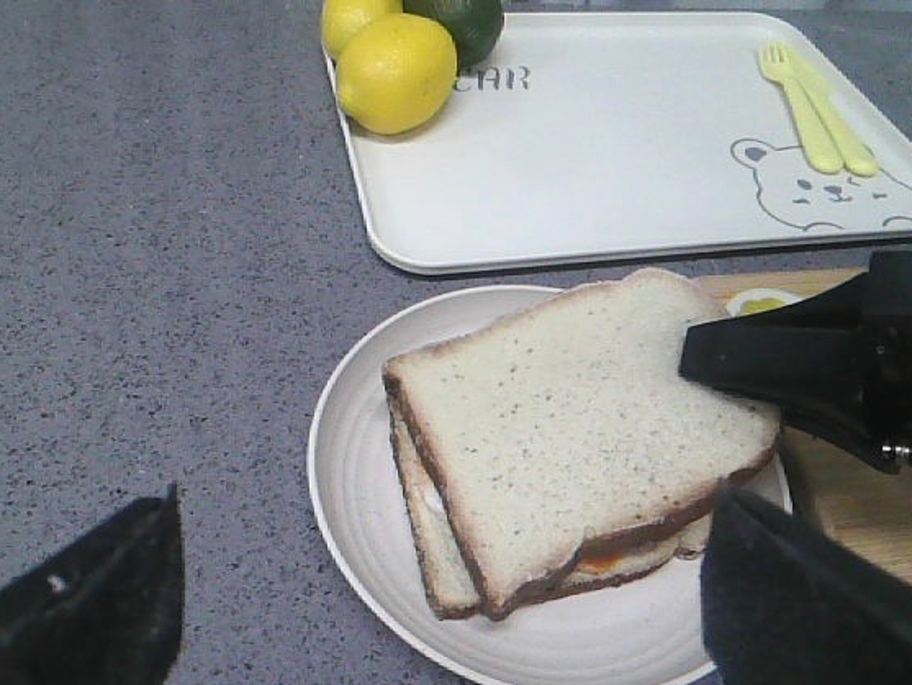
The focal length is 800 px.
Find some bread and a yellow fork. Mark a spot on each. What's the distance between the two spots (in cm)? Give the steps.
Bread: pixel (568, 426), depth ≈ 30.9 cm
Yellow fork: pixel (811, 127), depth ≈ 55.2 cm
Difference in the image plane ≈ 27.4 cm
Depth difference = 55.2 - 30.9 = 24.3 cm
Total distance = √(difference in the image plane² + depth difference²) = √(27.4² + 24.3²) = 36.6 cm
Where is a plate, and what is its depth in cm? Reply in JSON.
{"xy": [392, 607], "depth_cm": 29.3}
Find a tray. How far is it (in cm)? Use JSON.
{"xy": [619, 148], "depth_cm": 52.5}
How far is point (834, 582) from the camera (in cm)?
7.9
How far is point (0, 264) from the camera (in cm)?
40.5
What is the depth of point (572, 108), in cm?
55.0
